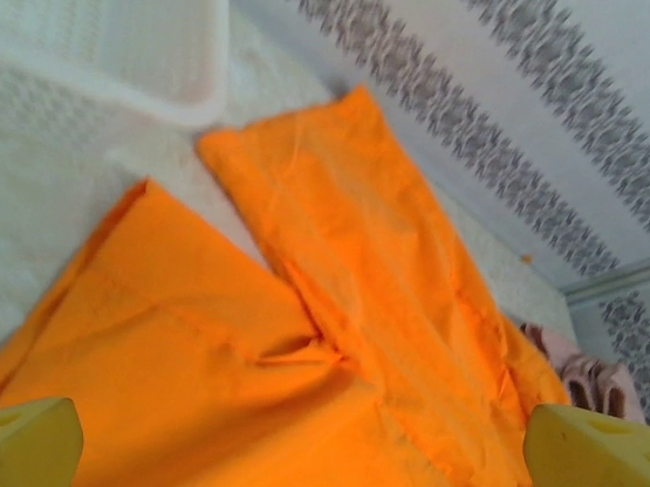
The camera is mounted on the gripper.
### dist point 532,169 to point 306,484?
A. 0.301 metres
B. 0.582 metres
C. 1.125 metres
B.

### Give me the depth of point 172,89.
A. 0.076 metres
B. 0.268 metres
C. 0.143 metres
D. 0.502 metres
B.

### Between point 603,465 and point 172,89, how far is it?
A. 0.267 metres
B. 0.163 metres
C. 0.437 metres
A.

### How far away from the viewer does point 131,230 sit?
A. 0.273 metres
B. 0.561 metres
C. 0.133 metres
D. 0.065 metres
A.

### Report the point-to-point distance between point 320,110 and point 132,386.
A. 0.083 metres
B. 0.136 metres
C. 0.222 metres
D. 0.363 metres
D.

